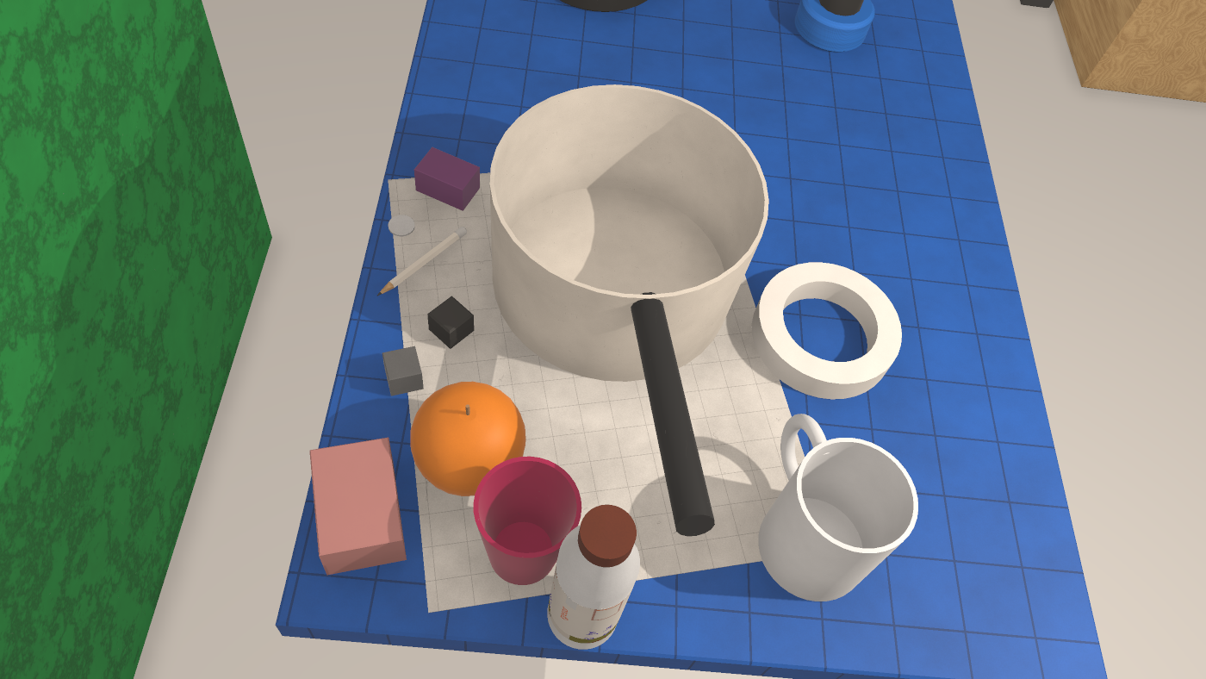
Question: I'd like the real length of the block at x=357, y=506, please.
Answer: Approximately 80 millimetres

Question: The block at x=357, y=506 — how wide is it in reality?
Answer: Approximately 51 millimetres

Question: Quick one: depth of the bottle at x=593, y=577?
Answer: Approximately 506 millimetres

